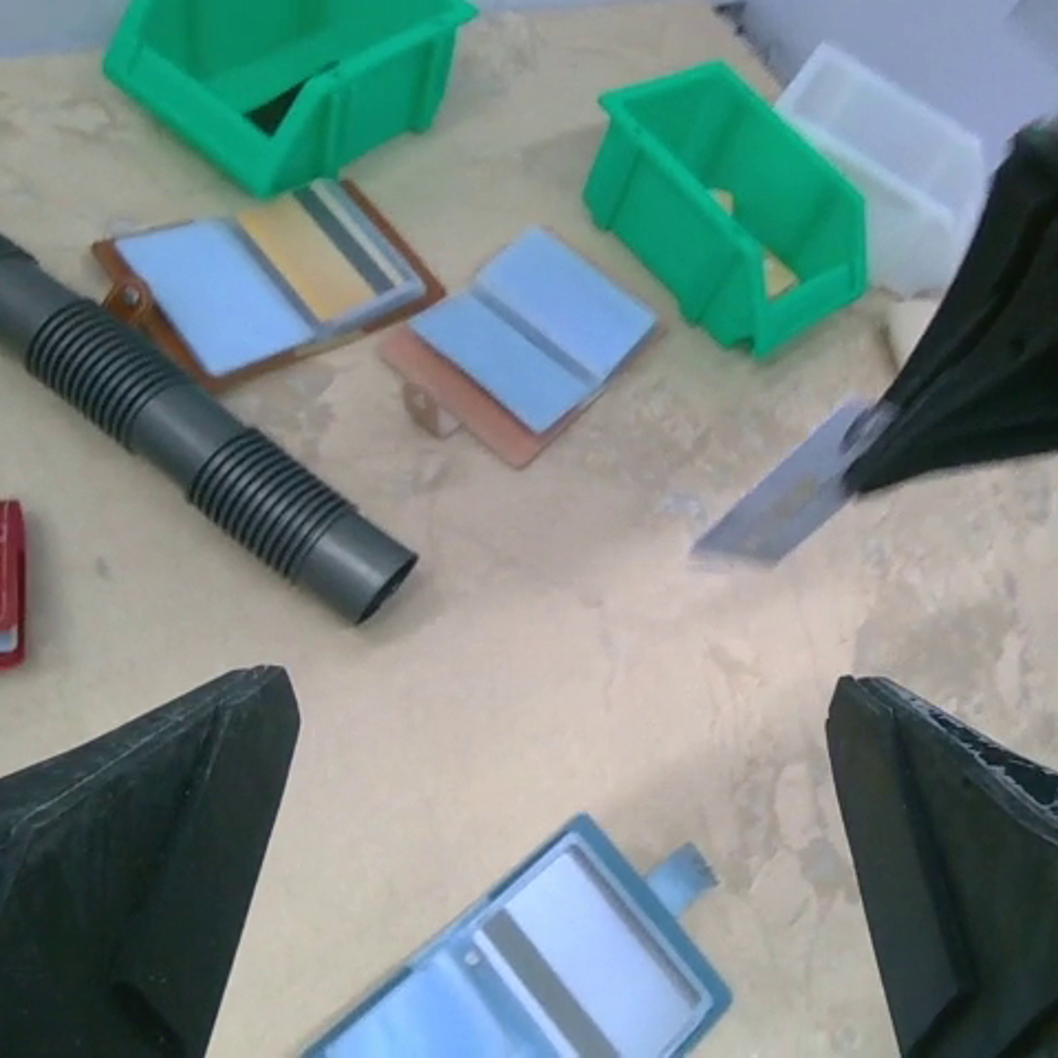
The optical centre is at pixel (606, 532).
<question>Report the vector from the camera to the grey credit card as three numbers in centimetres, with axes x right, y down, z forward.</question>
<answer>(7.1, -1.3, 35.3)</answer>
